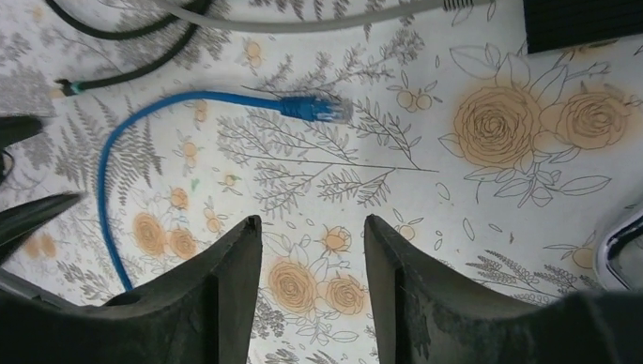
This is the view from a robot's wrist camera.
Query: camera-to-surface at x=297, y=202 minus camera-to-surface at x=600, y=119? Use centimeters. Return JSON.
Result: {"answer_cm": 8.8}
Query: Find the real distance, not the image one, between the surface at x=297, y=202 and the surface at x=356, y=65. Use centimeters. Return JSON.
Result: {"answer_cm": 9.7}
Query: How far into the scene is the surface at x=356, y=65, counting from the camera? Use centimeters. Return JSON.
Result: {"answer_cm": 23.1}
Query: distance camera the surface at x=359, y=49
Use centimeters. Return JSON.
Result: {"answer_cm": 22.8}
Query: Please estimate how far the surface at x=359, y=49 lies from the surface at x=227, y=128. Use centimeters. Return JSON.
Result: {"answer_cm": 11.1}
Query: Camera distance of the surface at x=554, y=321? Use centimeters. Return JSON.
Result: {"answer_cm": 3.8}
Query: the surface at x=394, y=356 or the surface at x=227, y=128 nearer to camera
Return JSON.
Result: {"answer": "surface at x=394, y=356"}
